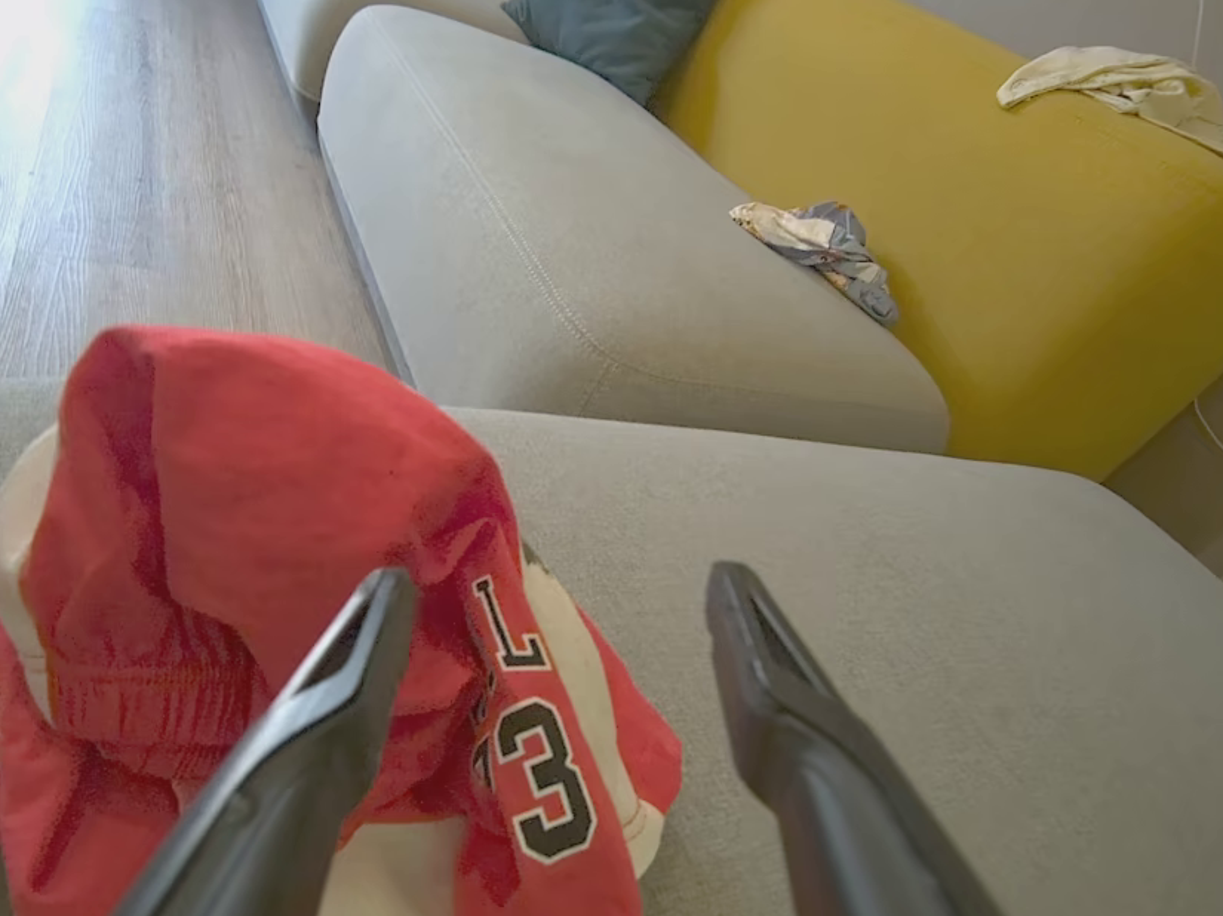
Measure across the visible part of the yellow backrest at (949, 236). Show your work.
Physical size ≈ 92.8 cm
Endpoints: (660, 93), (1221, 371)
Apparent size = √((1221 - 660)² + (371 - 93)²) = 626 px
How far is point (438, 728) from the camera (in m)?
0.157
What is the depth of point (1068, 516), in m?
0.635
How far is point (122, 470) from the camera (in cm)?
12.8
